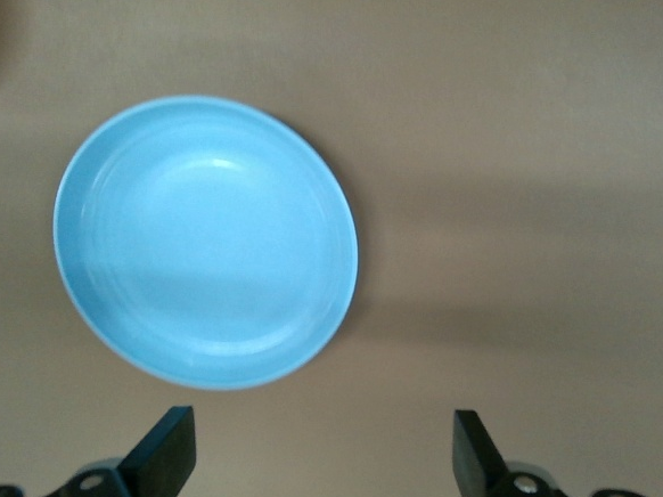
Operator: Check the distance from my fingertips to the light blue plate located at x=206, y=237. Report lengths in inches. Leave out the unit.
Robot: 7.3
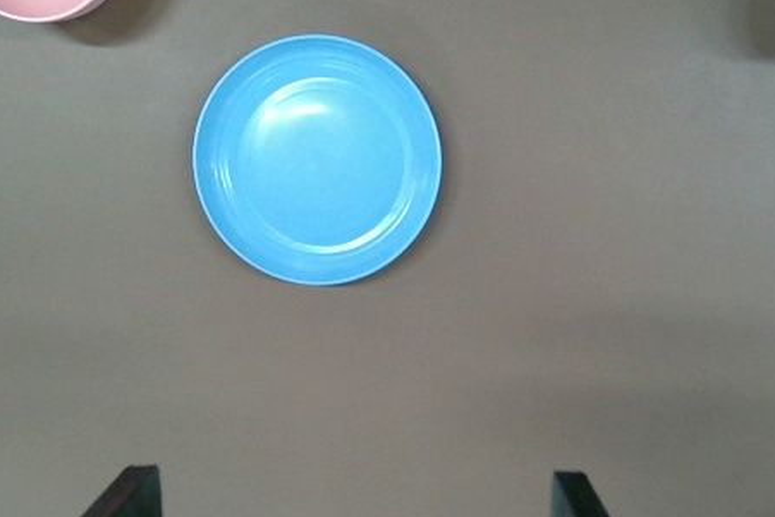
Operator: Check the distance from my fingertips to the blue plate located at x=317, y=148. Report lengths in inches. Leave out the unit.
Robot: 16.3
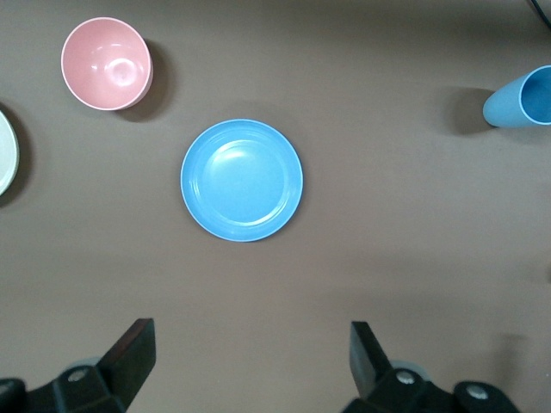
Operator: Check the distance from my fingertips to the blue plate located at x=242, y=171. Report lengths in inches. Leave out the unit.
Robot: 16.3
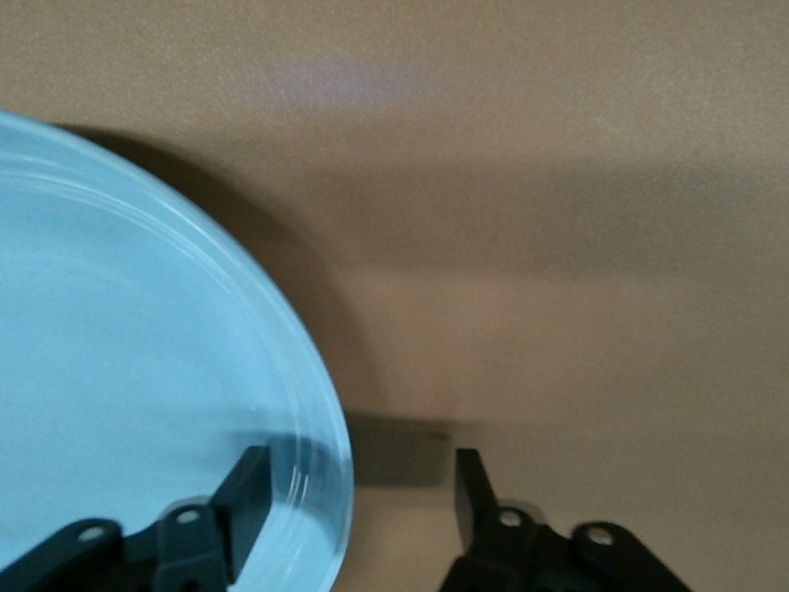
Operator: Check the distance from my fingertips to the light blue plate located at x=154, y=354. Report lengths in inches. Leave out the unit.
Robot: 3.1
